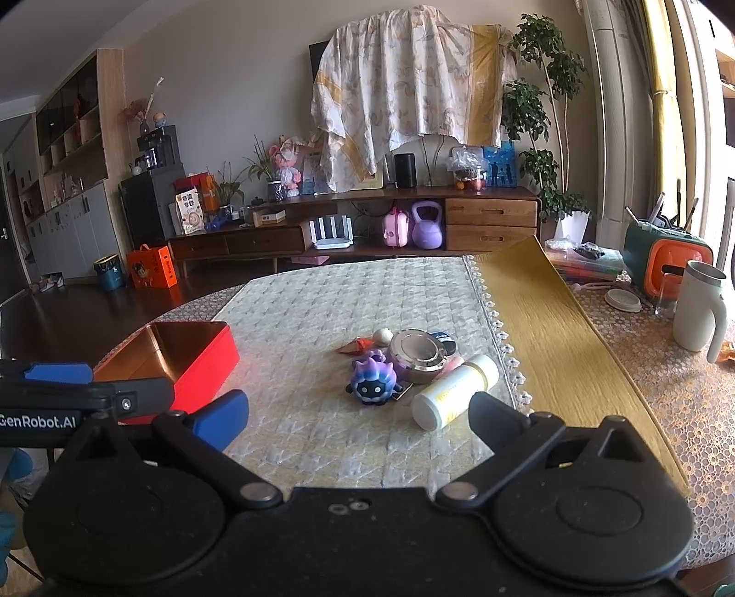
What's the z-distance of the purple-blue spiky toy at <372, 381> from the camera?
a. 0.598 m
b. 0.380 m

b

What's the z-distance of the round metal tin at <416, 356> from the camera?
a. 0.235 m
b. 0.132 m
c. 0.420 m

c

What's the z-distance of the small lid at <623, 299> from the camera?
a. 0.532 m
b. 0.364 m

a

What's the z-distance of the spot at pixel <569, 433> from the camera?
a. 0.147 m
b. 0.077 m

b

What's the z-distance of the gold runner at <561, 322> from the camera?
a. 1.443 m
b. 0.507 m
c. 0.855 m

b

